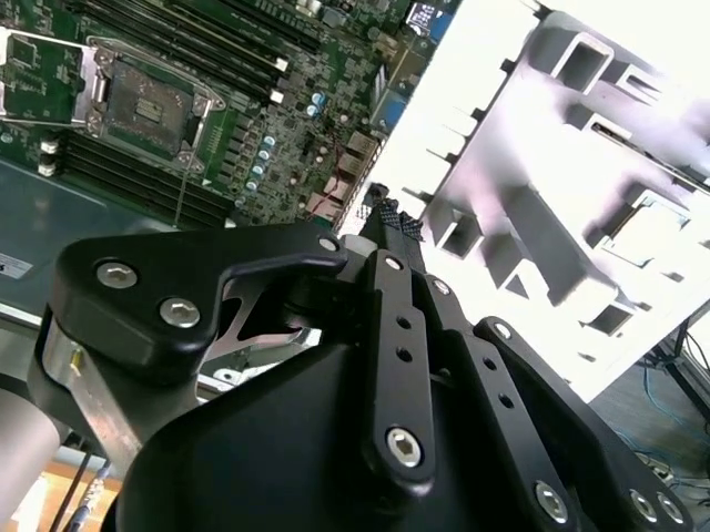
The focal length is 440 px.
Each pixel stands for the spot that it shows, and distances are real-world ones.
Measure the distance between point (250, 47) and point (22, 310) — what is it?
0.730 feet

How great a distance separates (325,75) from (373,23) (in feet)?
0.16

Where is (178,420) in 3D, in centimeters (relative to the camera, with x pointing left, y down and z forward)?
(2.4, 2.2, 6.1)

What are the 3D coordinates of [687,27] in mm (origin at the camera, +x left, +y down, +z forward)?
(-233, -166, 304)

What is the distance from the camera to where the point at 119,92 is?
0.32m

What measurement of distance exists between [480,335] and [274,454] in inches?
2.86

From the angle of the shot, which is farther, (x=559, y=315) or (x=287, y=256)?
(x=559, y=315)

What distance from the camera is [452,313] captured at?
0.12m

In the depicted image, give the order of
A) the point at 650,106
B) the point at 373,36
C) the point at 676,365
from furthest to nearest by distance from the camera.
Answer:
the point at 676,365 → the point at 650,106 → the point at 373,36

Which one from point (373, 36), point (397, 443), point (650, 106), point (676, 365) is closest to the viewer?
point (397, 443)

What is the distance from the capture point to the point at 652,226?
367 millimetres

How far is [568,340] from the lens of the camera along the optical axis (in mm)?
466

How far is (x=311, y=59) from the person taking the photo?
31.0cm

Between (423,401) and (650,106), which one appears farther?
(650,106)

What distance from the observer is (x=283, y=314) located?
10.9cm

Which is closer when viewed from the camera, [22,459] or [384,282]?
[384,282]

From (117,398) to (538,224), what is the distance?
0.32 m

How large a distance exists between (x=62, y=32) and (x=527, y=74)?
0.34 metres

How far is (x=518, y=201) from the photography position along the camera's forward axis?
1.222ft

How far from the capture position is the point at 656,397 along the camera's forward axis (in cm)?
163.2

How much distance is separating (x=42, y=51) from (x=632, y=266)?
507 millimetres

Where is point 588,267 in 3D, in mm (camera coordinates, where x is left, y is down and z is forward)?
(-140, 2, 261)

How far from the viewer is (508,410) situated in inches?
3.19
